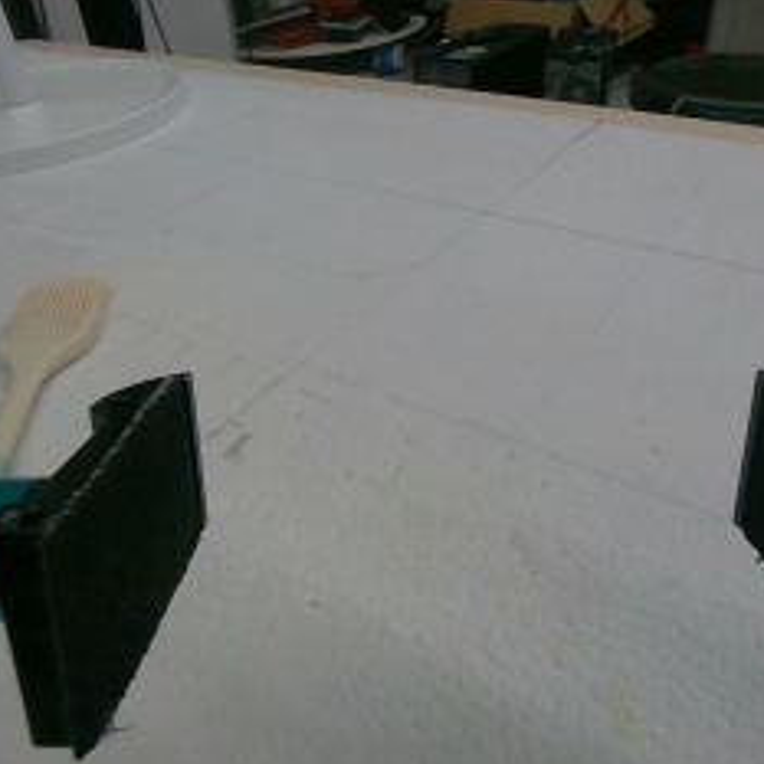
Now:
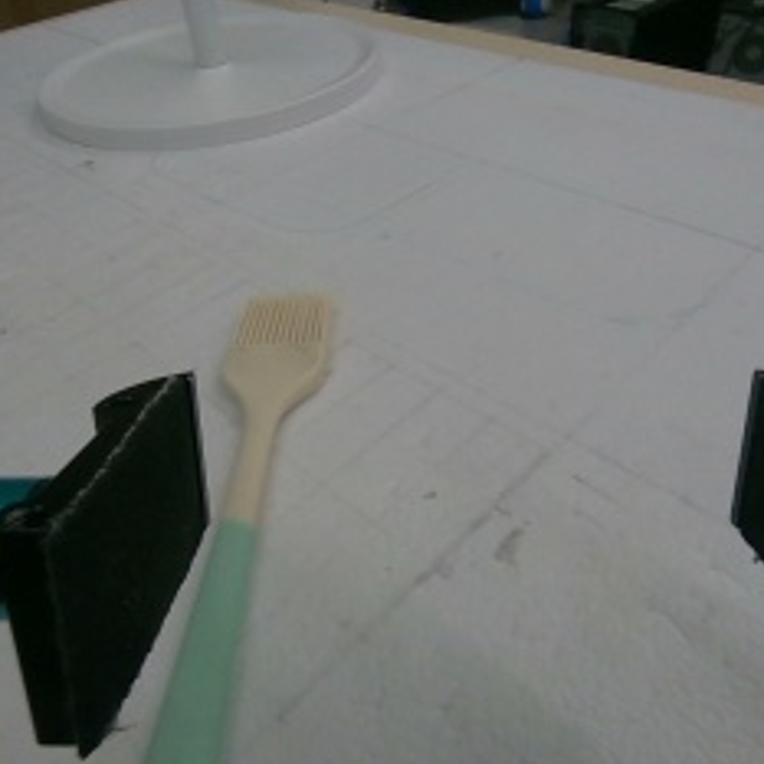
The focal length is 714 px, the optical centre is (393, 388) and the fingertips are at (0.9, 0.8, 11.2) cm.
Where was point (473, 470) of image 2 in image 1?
[216, 396]
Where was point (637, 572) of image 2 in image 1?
[343, 453]
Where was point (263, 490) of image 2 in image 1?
[22, 433]
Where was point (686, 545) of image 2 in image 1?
[388, 430]
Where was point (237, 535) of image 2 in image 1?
out of view
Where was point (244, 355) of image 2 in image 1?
[18, 333]
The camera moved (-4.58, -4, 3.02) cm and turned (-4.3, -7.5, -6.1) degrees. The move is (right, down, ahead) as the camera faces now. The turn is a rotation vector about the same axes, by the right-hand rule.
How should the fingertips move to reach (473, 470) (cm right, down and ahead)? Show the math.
Same point in image 1: (216, 396)
Lens distortion: small
With the camera's turn undone = (216, 396) rotated by (4.3, 7.5, 6.1) degrees = (315, 329)
Disparity in x = 315 - 473 = -158 px
Pixels from centre = 315 - 393 = -78 px
Depth = (focal length · move right - pixels from centre · move ahead) / disparity = (714 · (-4.58) - (-78) · 3.02) / (-158) = (-3270.12 - (-235.56)) / (-158) = -3034.56 / (-158) = 19.2 cm
Right of the camera = (x - centre x) · depth / focal length = (473 - 393) · 19.2 / 714 = 2.2 cm
Down from the camera = (y - centre y) · depth / focal length = (470 - 388) · 19.2 / 714 = 2.2 cm
From the fingertips = (right, down, depth) - fingertips = (2.2, 2.2, 19.2) - (0.9, 0.8, 11.2) = (1.3, 1.4, 8.0) cm
Between the fingers? no
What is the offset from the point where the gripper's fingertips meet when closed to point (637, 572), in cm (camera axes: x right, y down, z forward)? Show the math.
Same point in image 1: (343, 453)
Lens distortion: small
With the camera's turn undone = (343, 453) rotated by (4.3, 7.5, 6.1) degrees = (433, 399)
Disparity in x = 433 - 637 = -204 px
Pixels from centre = 433 - 393 = 40 px
Depth = (focal length · move right - pixels from centre · move ahead) / disparity = (714 · (-4.58) - 40 · 3.02) / (-204) = (-3270.12 - 120.8) / (-204) = -3390.92 / (-204) = 16.6 cm
Right of the camera = (x - centre x) · depth / focal length = (637 - 393) · 16.6 / 714 = 5.7 cm
Down from the camera = (y - centre y) · depth / focal length = (572 - 388) · 16.6 / 714 = 4.3 cm
From the fingertips = (right, down, depth) - fingertips = (5.7, 4.3, 16.6) - (0.9, 0.8, 11.2) = (4.8, 3.5, 5.4) cm
Between the fingers? no
